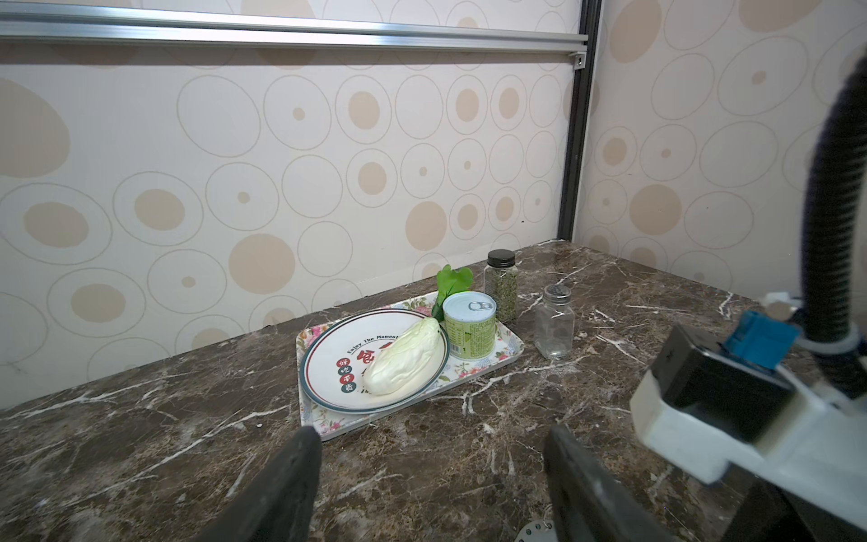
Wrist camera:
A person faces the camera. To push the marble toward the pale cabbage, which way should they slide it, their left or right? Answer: left
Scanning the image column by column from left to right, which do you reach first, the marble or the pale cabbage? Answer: the marble
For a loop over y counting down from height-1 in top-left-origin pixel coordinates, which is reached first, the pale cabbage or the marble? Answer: the marble
